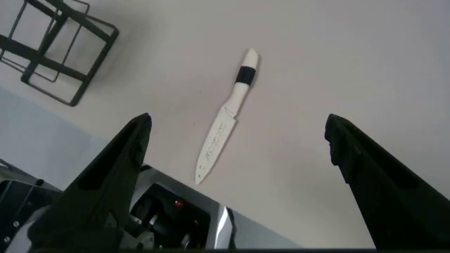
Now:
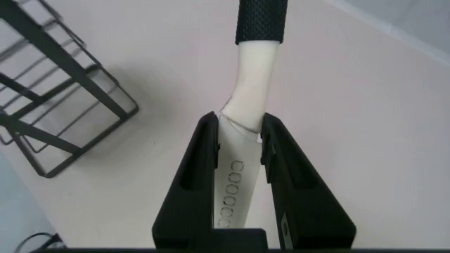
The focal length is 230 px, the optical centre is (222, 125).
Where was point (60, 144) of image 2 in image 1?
[69, 74]
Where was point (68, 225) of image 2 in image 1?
[103, 132]
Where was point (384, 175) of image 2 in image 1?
out of view
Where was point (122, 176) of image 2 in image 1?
[126, 83]
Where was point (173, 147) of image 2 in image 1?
[156, 47]
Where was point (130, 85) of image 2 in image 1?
[103, 13]
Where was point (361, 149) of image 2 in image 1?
out of view
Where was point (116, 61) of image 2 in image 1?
out of view
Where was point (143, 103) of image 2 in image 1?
[119, 23]
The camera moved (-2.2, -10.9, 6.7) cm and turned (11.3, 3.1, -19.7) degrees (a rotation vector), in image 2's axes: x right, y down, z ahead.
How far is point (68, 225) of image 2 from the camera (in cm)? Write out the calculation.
In image 1: (103, 132)
Lens distortion: small
Corrected for the turn = (103, 132) rotated by (-11.3, -3.1, 19.7) degrees = (83, 133)
Parallax in y = 133 - 225 = -92 px
Pixels from centre = 133 - 125 = 8 px
Depth = (focal length × move down - pixels from centre × move ahead) / parallax = (230 × (-10.9) - 8 × 6.7) / (-92) = (-2507 - 53.6) / (-92) = -2560.6 / (-92) = 27.8 cm
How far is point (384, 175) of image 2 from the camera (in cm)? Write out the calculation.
In image 1: out of view, so can't triangulate
Depth ≈ 28.4 cm
